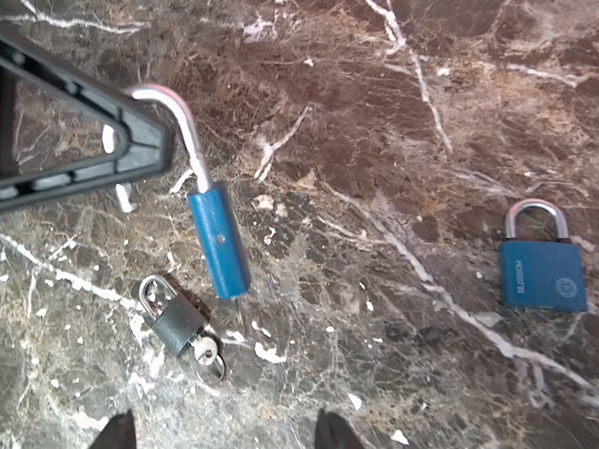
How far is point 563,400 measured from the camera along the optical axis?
24.4 cm

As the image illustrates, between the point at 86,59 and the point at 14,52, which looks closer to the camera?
the point at 14,52

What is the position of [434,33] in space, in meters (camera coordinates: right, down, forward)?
(0.100, -0.140, 0.326)

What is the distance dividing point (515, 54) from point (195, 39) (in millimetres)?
259

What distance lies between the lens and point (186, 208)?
0.302 meters

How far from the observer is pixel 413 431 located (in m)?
0.244

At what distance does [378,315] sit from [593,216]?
13.7cm

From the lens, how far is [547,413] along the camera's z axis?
243 mm

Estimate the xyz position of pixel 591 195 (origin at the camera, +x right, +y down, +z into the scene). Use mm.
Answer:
(171, -17, 277)

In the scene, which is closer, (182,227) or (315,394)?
(315,394)

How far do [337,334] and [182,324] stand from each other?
103mm

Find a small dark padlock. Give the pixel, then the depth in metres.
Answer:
[178, 324], 0.261 metres

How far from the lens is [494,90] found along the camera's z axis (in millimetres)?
306

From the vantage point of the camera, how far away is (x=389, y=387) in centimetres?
25.2

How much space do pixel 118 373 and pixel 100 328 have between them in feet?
0.120

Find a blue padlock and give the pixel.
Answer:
(220, 243)

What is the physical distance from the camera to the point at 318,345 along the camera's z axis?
26.2cm

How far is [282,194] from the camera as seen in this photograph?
0.298 metres

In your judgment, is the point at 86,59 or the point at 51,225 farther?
the point at 86,59
